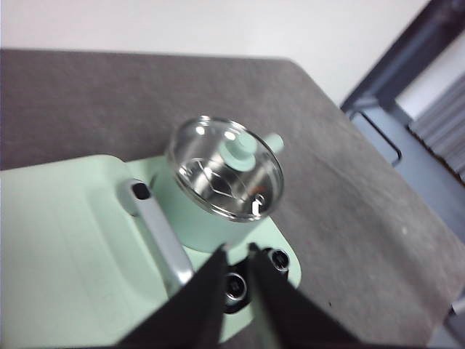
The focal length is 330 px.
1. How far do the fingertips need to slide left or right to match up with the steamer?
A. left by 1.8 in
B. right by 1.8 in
A
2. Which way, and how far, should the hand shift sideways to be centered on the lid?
left by 0.7 in
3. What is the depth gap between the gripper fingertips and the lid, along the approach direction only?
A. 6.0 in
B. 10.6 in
B
